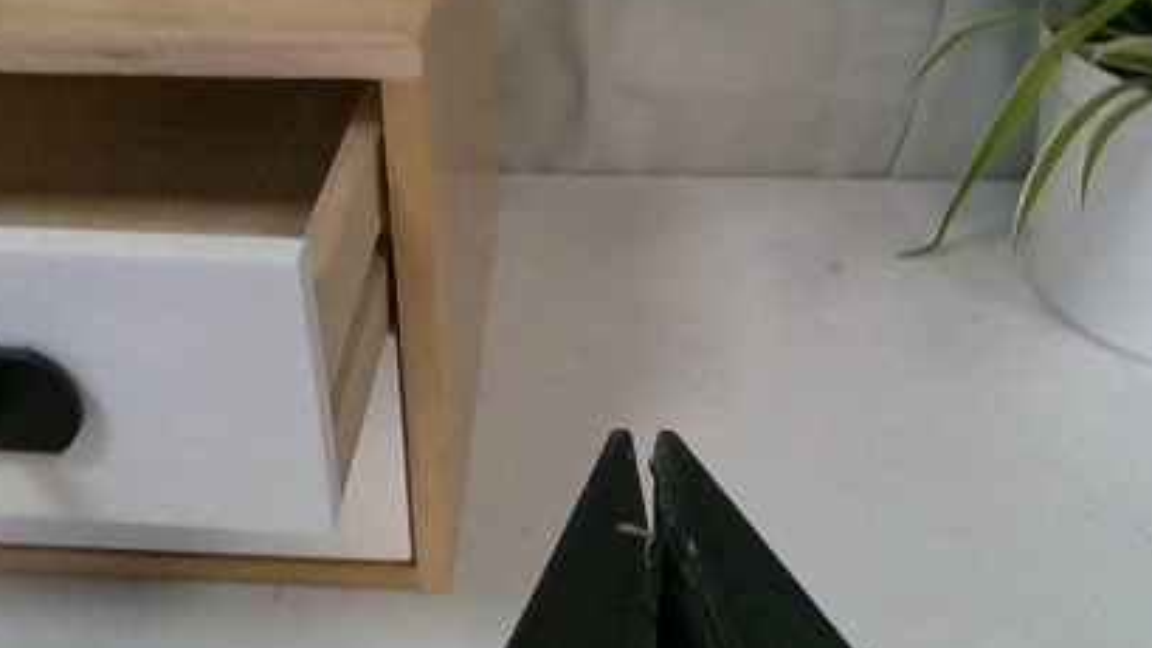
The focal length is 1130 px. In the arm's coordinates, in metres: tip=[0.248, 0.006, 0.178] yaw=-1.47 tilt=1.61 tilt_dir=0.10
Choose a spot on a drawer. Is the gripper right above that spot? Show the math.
Drawer: pixel (187, 362)
Going straight down, the gripper lands: below the image
Error right in the image ≈ -0.080 m
Error up in the image ≈ 0.115 m
Image right, in the arm's axes = (cos(yaw), sin(yaw)) = (cos(-1.47), sin(-1.47)) = (0.101, -0.995)
Image up, in the arm's axes = (-sin(yaw), cos(yaw)) = (0.995, 0.101)
Move = error right * image right + error up * image up = -0.080 * (0.101, -0.995) + 0.115 * (0.995, 0.101) = (0.106, 0.091) m
Goal = tip + move = (0.248, 0.006) + (0.106, 0.091) = (0.354, 0.097) m
Length of the move = sqrt(0.106^2 + 0.091^2) = 0.140 m
Lined up (within 0.02 m)? 0.140 >= 0.02, so no
